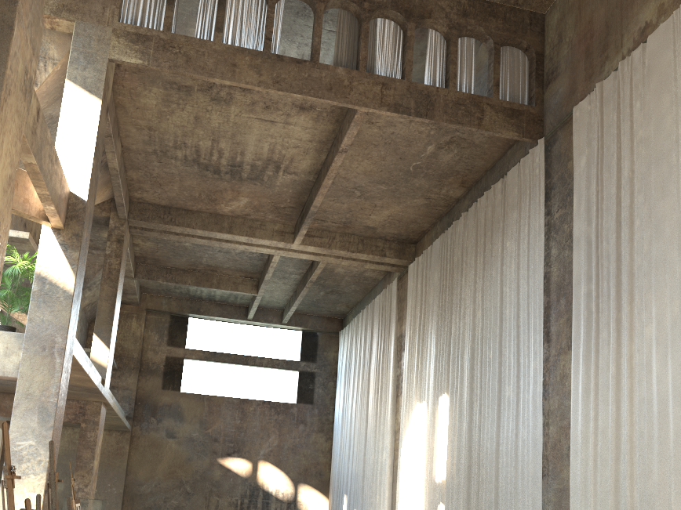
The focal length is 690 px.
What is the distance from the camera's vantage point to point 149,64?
12299mm

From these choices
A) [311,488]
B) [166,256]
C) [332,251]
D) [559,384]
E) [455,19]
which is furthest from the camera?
[311,488]

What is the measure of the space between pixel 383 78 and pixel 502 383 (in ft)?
20.1

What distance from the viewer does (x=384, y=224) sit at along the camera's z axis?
19.4 m

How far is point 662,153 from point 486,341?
5.60 meters

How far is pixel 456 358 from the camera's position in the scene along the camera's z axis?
1556 cm

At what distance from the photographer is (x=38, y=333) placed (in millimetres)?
10414

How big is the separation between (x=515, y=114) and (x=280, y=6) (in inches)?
191

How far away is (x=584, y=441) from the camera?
10.1m

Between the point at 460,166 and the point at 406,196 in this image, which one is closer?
the point at 460,166

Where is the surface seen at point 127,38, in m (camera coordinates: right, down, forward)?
(-3.61, -3.61, 12.36)

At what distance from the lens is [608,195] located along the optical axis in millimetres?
10877

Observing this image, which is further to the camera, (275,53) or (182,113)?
(182,113)

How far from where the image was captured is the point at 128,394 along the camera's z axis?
85.3 feet

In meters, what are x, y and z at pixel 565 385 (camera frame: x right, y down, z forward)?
(3.73, 2.15, 11.28)

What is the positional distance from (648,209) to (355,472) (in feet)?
50.9

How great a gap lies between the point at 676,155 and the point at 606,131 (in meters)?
1.93

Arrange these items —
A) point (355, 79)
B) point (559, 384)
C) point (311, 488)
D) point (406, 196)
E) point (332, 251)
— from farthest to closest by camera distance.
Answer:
point (311, 488)
point (332, 251)
point (406, 196)
point (355, 79)
point (559, 384)

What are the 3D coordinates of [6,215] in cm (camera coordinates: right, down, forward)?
(-219, -25, 460)

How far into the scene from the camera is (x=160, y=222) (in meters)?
19.0

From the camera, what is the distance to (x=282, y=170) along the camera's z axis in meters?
16.8

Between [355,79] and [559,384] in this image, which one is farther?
[355,79]

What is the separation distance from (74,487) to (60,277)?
798 centimetres
